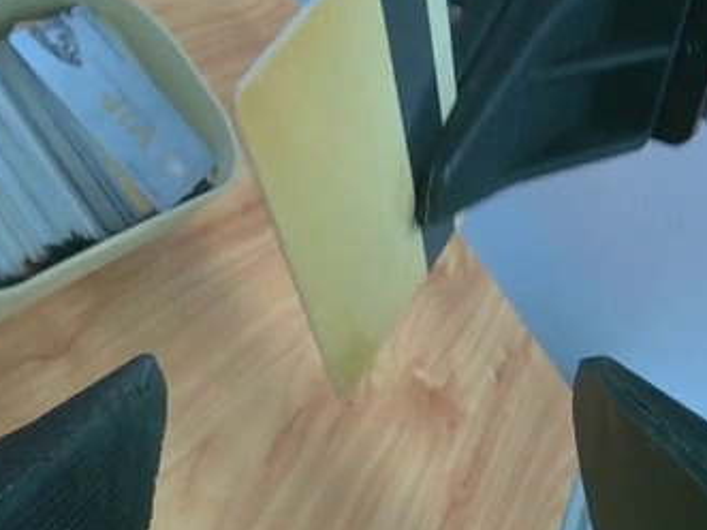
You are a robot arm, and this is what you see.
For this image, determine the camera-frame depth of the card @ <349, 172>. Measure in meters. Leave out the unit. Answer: 0.151
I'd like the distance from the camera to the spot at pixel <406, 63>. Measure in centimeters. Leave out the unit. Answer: 15.4
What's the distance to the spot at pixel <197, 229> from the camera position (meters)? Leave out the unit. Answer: 0.422
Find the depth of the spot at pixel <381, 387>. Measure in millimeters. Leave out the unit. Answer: 472
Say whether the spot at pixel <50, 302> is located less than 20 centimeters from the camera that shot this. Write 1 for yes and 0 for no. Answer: 0
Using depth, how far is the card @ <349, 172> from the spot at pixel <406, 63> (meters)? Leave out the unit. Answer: 0.021
